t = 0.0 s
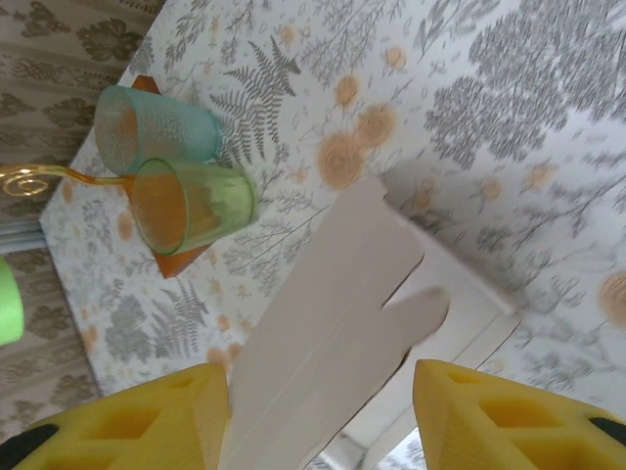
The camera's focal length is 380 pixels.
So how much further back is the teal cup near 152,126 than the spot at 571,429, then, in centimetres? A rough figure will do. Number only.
26
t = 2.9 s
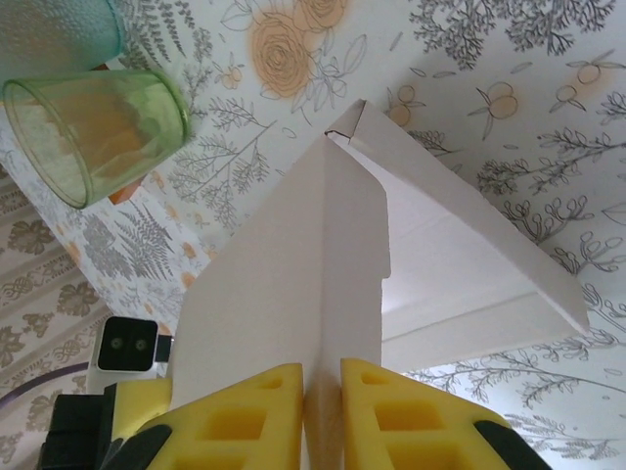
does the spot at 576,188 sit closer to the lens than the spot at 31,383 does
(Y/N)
Y
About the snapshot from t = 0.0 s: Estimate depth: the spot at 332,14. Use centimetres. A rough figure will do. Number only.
30
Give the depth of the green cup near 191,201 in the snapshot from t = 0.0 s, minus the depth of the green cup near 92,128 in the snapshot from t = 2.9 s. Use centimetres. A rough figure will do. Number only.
8
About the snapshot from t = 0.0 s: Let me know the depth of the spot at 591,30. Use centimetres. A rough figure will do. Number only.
21
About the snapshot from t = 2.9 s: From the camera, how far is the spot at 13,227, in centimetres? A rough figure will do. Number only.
69
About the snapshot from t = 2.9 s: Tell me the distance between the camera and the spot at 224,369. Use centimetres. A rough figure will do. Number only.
15
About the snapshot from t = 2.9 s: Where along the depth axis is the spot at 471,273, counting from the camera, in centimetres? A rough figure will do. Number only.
19
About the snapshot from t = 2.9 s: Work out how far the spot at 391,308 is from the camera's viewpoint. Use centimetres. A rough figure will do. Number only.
24
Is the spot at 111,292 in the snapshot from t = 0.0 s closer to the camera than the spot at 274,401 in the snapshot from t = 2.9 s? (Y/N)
N
